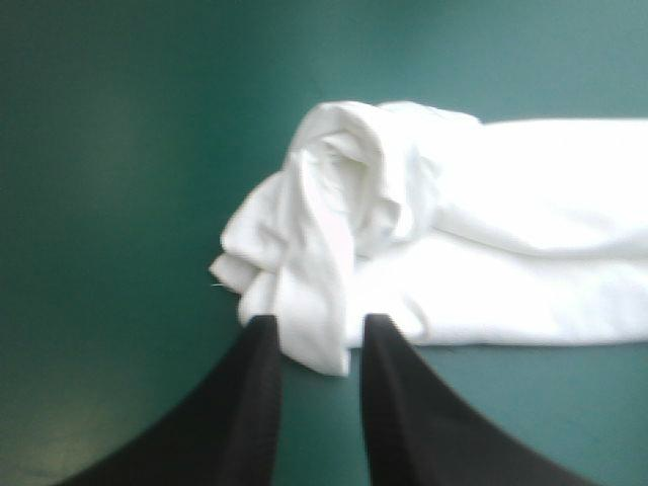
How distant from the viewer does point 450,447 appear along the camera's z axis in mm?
67

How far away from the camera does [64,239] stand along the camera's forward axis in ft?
0.975

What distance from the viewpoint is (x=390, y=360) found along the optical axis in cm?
9.2

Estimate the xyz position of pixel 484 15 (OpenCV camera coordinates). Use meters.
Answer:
(0.118, -0.145, 0.361)

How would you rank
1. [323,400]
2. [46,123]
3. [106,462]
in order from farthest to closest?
[46,123], [323,400], [106,462]

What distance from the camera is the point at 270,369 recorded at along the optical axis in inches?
3.85

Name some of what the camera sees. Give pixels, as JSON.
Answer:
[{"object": "T-shirt", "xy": [486, 233]}]

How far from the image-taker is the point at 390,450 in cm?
8.4

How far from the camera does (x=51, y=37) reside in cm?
34.7

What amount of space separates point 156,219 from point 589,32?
0.322 metres

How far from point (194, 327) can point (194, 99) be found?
0.491 ft

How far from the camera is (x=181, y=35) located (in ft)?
1.150

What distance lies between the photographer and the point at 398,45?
0.352 m

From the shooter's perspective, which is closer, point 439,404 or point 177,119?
point 439,404

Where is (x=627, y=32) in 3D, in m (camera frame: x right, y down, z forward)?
(0.217, -0.131, 0.358)

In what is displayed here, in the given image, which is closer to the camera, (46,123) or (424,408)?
(424,408)

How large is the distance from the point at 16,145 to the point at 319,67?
20.0 cm

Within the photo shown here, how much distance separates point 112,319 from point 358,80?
0.215 meters
